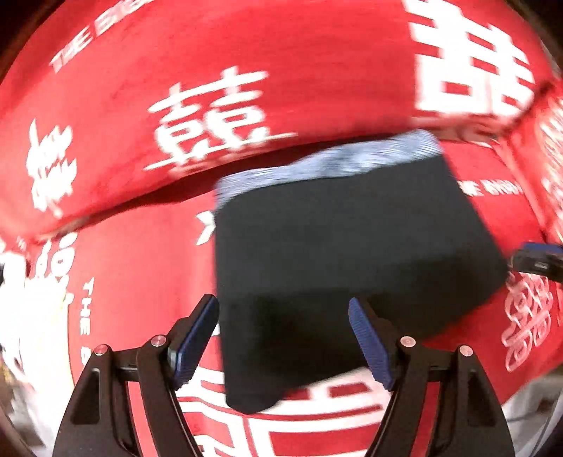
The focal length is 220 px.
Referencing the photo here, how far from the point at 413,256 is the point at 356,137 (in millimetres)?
220

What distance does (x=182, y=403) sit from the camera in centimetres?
20.5

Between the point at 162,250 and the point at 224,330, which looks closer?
the point at 224,330

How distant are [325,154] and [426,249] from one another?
127 mm

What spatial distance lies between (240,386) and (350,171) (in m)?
0.213

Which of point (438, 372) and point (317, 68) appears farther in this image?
point (317, 68)

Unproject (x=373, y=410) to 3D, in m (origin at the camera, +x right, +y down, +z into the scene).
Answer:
(0.092, 0.176, 0.157)

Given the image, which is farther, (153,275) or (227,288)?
(153,275)

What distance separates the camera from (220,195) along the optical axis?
204 mm

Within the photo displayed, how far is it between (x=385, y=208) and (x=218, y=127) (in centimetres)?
21.3

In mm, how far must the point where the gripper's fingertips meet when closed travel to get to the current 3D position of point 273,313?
32

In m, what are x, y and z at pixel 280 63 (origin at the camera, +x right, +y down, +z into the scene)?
(-0.003, -0.202, 0.191)

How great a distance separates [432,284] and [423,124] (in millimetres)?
259

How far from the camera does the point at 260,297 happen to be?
161 mm

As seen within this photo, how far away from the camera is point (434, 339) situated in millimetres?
174

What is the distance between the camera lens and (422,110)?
0.227 m

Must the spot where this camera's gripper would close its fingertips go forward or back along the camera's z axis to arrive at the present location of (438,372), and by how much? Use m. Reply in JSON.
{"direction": "back", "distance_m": 0.078}

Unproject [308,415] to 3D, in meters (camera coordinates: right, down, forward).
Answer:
(0.026, 0.180, 0.167)

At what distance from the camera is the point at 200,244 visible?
0.295 meters

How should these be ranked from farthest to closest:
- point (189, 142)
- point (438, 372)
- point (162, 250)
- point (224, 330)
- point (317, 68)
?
point (162, 250), point (189, 142), point (317, 68), point (224, 330), point (438, 372)

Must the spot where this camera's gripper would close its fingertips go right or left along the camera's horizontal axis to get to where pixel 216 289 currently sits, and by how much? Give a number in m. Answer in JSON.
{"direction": "left", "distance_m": 0.055}

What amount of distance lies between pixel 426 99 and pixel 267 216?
11.27 inches

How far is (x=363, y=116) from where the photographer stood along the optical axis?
0.239 metres

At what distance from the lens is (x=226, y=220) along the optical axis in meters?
0.188

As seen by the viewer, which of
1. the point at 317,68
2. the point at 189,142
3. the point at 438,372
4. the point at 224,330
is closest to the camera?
the point at 438,372

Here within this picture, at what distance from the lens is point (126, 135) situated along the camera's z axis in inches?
8.62

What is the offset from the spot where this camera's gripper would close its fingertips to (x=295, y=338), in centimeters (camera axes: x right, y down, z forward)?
(0.9, 3.6, 1.4)
